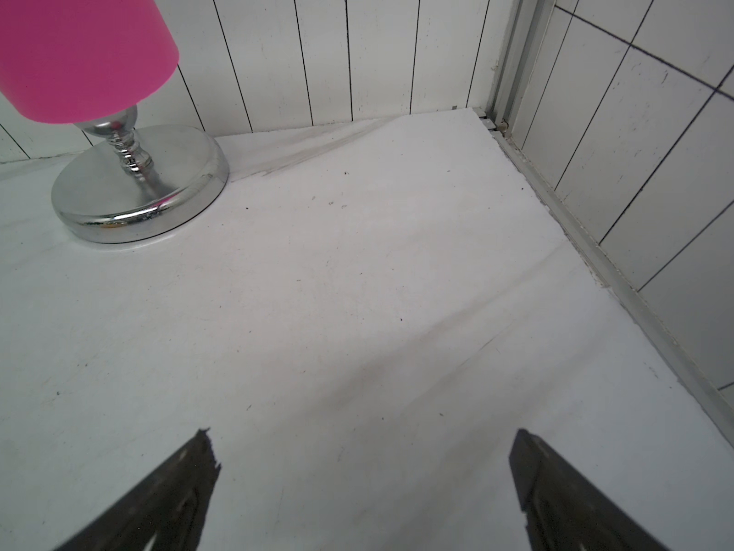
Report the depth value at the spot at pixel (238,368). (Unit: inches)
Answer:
approximately 7.5 inches
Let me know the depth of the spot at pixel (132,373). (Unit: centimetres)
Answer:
approximately 19.0 centimetres
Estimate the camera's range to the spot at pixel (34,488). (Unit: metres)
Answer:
approximately 0.154 metres
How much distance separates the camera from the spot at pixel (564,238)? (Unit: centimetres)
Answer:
approximately 25.9 centimetres
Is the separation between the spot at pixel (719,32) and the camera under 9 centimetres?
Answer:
no
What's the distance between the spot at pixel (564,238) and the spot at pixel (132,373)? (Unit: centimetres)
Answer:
approximately 33.0 centimetres
